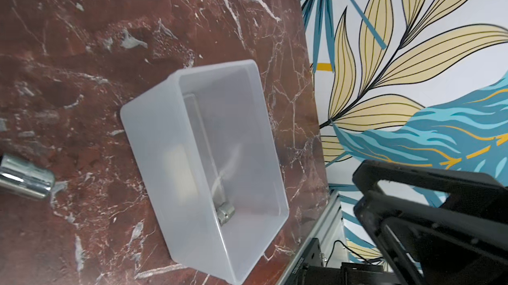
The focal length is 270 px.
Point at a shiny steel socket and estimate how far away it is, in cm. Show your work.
Position in the image: (15, 174)
Opposite edges: (16, 193), (28, 162)
Size in the image = sqrt((28 - 16)**2 + (193 - 162)**2) = 33 px
Actual size ~ 1.7 cm
Depth = focal length * actual size / size in the image = 270 * 1.7 / 33 = 13.9 cm
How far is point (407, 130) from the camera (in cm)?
58.4
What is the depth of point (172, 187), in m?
0.196
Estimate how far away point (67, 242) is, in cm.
17.2
